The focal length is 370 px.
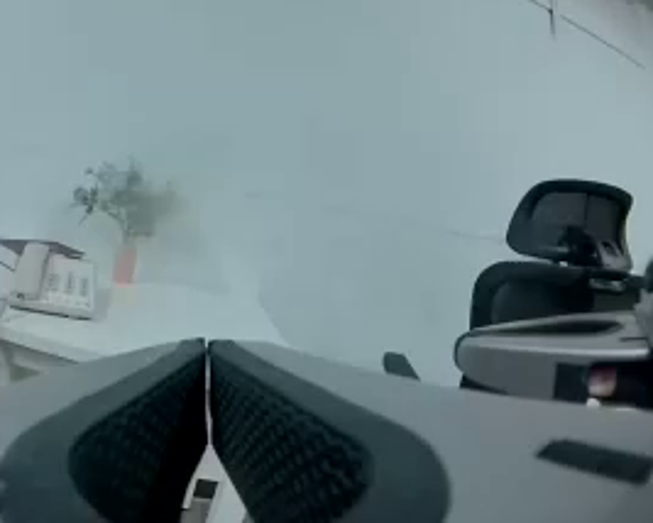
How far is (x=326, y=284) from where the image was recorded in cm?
122.8

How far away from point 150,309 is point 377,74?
40.65 inches

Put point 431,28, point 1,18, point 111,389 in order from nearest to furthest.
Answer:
point 111,389, point 1,18, point 431,28

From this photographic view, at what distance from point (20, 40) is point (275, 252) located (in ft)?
3.67

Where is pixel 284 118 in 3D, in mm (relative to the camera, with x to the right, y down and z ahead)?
(-116, -444, 1102)

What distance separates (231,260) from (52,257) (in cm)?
54.6

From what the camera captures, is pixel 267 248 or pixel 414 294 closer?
pixel 267 248

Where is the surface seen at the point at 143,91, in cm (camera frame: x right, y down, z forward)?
(-54.5, -50.9, 94.0)

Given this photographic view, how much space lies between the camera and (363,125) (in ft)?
3.92

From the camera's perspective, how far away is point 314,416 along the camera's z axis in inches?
3.07

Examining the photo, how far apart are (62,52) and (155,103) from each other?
37.6 cm

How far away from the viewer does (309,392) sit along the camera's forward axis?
0.287ft

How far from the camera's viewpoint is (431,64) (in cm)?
125.6

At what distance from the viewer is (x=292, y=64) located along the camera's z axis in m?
1.08

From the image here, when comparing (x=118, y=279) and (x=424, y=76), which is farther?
(x=424, y=76)

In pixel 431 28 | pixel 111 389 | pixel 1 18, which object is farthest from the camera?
pixel 431 28

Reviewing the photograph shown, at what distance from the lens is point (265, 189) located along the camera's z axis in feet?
3.66

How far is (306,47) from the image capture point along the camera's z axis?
1093 mm

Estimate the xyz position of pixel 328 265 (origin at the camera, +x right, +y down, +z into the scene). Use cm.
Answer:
(0.8, 1.2, 122.0)

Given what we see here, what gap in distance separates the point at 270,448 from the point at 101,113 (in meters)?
1.15

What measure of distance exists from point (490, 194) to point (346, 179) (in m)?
0.58

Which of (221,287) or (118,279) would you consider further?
(221,287)

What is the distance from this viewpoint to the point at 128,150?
95.6cm
